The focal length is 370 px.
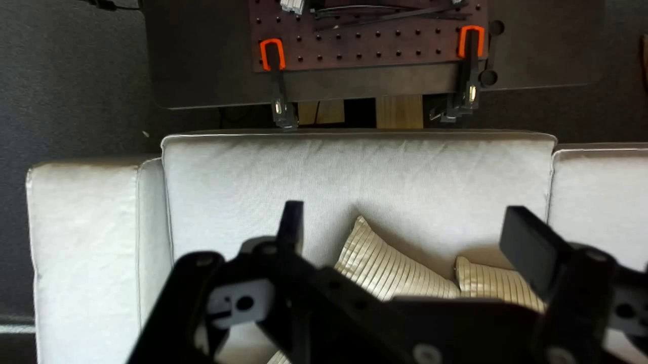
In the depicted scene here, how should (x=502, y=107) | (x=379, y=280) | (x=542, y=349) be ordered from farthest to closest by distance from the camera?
(x=502, y=107)
(x=379, y=280)
(x=542, y=349)

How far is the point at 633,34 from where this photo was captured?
151.5 cm

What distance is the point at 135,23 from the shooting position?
1.635m

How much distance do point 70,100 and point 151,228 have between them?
124.3 cm

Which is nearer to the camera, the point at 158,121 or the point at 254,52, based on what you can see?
the point at 254,52

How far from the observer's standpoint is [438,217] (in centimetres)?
85.5

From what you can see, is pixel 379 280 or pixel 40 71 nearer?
pixel 379 280

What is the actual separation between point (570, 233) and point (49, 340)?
1.229 meters

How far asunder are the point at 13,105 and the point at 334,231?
1.732m

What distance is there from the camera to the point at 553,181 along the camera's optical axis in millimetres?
851

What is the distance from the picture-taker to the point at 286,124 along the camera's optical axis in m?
0.824

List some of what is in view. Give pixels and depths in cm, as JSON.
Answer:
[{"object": "perforated plate", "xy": [354, 45], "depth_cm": 78.2}, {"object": "gap btwn black table", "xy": [547, 56], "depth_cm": 78.3}, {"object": "wood-coloured strips", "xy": [400, 112], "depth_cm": 95.1}]

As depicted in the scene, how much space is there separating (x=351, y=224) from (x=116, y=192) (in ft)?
1.716

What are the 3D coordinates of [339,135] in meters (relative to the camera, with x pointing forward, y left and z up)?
(0.861, -0.029, 0.107)

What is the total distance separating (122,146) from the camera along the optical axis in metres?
1.689

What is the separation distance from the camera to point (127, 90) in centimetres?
166.5

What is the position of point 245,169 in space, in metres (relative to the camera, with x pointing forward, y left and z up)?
(0.852, 0.188, 0.028)

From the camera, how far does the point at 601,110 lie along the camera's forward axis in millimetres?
1554
